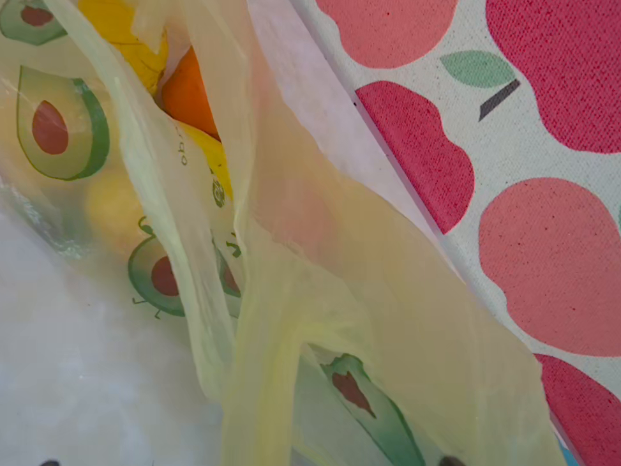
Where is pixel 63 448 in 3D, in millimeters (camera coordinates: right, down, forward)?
(-141, 114, 224)

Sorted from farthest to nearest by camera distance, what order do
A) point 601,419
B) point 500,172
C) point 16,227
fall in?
point 601,419, point 500,172, point 16,227

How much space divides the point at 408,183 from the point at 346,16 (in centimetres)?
18.7

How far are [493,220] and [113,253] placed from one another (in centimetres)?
38.7

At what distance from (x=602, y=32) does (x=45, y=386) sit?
0.468m

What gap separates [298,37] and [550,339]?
1.327 ft

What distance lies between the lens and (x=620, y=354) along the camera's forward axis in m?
0.470

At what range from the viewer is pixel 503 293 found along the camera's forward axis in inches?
20.18

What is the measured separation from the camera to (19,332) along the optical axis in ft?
0.747

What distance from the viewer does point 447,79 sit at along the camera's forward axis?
1.496 feet

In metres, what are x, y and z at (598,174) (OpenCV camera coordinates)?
(0.247, -0.048, 0.418)

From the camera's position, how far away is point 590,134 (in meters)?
0.409

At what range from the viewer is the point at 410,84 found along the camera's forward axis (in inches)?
18.81

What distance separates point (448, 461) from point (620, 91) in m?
0.392

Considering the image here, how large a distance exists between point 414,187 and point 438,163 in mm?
40

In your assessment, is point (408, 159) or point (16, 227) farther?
point (408, 159)

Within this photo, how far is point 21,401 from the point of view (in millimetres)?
218

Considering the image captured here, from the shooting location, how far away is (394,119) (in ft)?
1.654

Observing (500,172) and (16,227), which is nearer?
(16,227)

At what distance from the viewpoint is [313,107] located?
43.6 cm

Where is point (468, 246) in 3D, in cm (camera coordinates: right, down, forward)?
(17.2, 1.4, 51.3)

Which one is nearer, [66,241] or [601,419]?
[66,241]

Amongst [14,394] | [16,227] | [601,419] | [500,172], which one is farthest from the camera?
[601,419]
